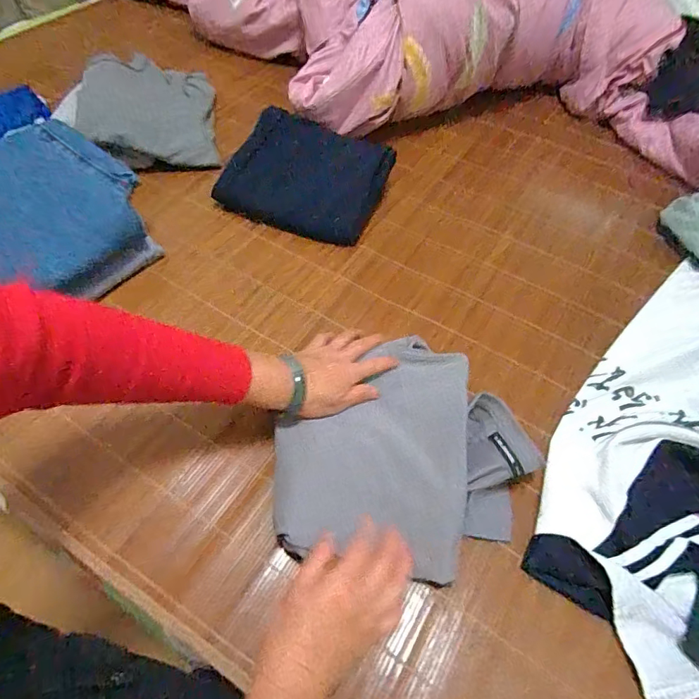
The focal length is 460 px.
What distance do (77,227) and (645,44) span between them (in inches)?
38.19

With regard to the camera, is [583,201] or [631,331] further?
[583,201]

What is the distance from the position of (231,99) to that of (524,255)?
644mm

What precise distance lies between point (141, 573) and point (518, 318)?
531 millimetres

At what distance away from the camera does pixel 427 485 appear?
467mm

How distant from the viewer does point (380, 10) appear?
2.376 ft

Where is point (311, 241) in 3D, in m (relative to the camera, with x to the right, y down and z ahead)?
(-0.058, -0.163, 0.687)

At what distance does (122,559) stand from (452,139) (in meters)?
0.831

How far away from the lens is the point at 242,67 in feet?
3.171

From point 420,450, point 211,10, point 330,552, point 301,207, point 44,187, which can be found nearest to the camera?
point 330,552

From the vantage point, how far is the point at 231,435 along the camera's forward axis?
51.9 centimetres

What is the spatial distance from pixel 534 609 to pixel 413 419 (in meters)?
0.212

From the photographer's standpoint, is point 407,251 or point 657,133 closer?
point 407,251

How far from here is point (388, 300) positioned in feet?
2.070

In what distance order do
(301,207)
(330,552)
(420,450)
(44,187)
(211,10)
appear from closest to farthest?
(330,552) < (420,450) < (44,187) < (301,207) < (211,10)

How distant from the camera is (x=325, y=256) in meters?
0.670

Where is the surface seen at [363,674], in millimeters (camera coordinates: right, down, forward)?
(12, 285, 399)

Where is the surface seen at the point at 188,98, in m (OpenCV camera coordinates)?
(-0.296, -0.462, 0.836)

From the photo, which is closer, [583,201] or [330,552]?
[330,552]

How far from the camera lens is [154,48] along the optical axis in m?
1.016

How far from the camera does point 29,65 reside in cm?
101.9

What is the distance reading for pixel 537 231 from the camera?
0.707 m

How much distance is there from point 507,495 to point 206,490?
0.318 meters
